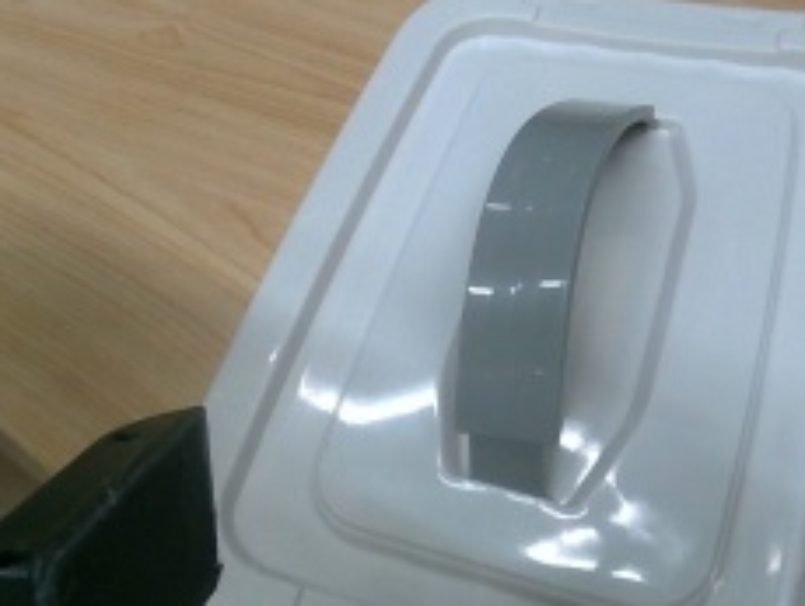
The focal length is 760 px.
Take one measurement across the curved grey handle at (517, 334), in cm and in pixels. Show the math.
True size ≈ 10.0 cm
Opposite edges: (476, 479), (585, 102)
Size in the image = sqrt((585 - 476)^2 + (479 - 102)^2) = 392 px
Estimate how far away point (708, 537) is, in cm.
18.1
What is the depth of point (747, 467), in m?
0.187
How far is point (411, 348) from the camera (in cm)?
21.1
